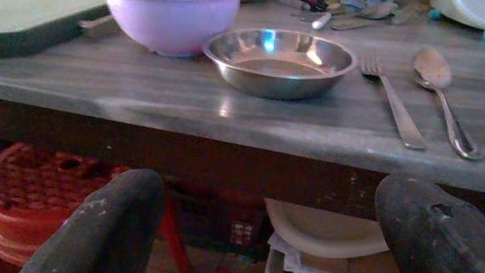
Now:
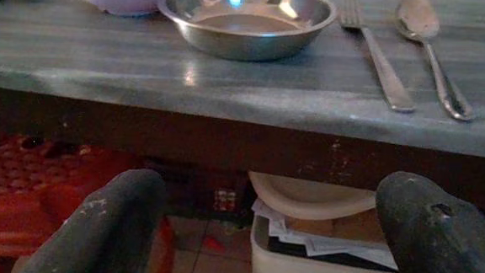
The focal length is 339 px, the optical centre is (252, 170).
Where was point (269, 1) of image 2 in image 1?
[297, 49]
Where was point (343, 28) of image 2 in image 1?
[364, 75]
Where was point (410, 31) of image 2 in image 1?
[424, 80]
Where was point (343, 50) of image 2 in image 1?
[363, 94]
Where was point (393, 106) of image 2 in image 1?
[406, 144]
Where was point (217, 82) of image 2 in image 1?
[250, 116]
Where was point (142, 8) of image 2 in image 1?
[187, 50]
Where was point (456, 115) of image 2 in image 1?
[465, 155]
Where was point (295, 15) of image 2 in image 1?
[320, 62]
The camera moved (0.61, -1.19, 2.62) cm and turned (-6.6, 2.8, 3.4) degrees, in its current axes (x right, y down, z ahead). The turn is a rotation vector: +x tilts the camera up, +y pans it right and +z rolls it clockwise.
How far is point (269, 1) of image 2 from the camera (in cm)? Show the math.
Match in image 1: (297, 49)
Lens distortion: small
Without the rotation = (297, 49) rotated by (6.6, -2.8, -3.4) degrees = (273, 1)
Shift in x = 273 - 269 = 4 px, too small to triangulate
Depth by eye ~ 31.1 cm
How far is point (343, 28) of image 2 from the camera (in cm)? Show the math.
Match in image 1: (364, 75)
Lens distortion: small
Without the rotation = (364, 75) rotated by (6.6, -2.8, -3.4) degrees = (343, 27)
Shift in y = 27 - 28 = -1 px, too small to triangulate
Depth by eye ~ 32.1 cm
